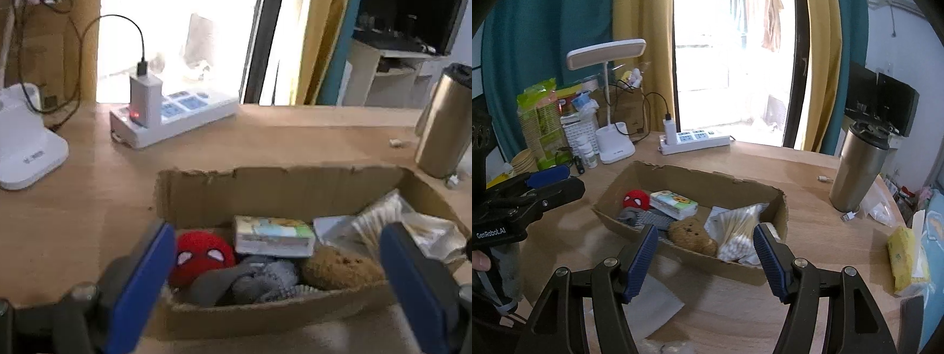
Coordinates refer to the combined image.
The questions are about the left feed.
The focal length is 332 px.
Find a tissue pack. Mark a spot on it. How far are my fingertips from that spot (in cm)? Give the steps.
Where the fingertips would meet: pixel (273, 228), depth ~ 13.1 cm
Tissue pack: pixel (273, 235), depth ~ 25.6 cm
Forward = object depth - fingertip depth = 25.6 - 13.1 = 12.5 cm
Right of the fingertips ~ 0.0 cm
Down from the fingertips ~ 4.0 cm
Straight-line distance = sqrt(forward**2 + right**2 + down**2) = sqrt(12.5**2 + 0.0**2 + 4.0**2) = 13.1 cm
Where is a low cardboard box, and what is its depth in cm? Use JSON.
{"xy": [277, 183], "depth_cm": 29.1}
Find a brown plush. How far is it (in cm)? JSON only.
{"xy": [339, 268], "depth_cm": 24.5}
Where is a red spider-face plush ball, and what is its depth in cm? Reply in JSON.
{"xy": [203, 261], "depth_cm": 22.7}
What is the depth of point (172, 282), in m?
0.223
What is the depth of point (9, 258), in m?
0.204
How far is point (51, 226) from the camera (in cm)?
25.0
